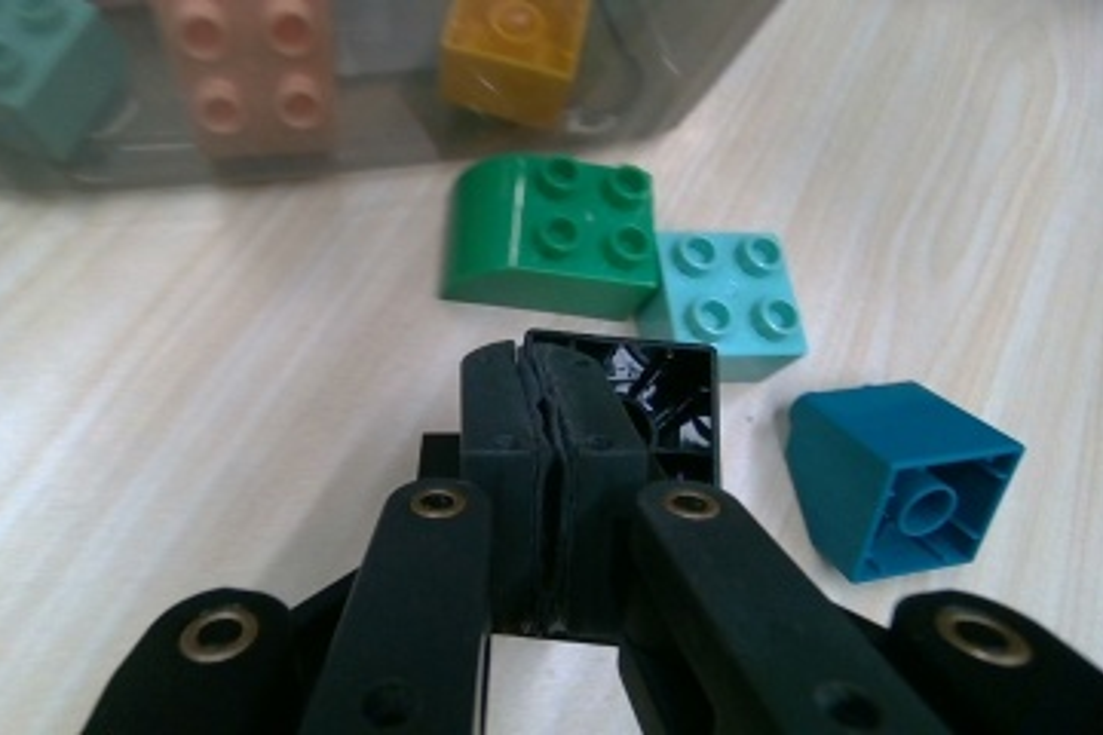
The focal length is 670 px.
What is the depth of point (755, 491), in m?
0.157
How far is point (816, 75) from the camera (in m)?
0.210
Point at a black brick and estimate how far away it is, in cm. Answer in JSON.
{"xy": [666, 381], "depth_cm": 12.2}
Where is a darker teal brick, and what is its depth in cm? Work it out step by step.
Position in the image: (899, 473)
Endpoints: (895, 385), (918, 570)
Apparent size = √((918 − 895)² + (570 − 385)²) = 186 px
True size ≈ 4.1 cm
Distance from the camera = focal length × true size / apparent size = 670 × 4.1 / 186 = 14.8 cm
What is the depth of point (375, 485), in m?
0.146
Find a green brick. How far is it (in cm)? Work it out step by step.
Position in the image: (556, 231)
Endpoints: (448, 221), (658, 247)
Apparent size = √((658 − 448)² + (247 − 221)²) = 212 px
True size ≈ 5.1 cm
Distance from the camera = focal length × true size / apparent size = 670 × 5.1 / 212 = 16.1 cm
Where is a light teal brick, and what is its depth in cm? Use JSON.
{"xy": [721, 304], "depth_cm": 14.7}
